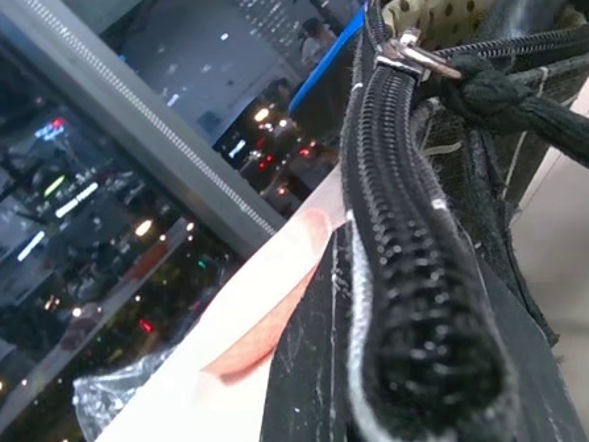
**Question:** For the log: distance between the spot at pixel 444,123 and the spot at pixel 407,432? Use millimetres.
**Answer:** ~56 mm

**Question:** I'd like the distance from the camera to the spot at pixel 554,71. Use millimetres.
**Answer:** 109 mm or so.

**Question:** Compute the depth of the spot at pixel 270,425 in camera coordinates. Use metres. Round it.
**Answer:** I'd say 0.06 m.

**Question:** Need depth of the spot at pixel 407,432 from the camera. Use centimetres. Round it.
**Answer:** Roughly 6 cm.

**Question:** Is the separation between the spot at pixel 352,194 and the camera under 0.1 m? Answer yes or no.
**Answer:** Yes.

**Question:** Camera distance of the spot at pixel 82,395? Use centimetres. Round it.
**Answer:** It's 87 cm away.

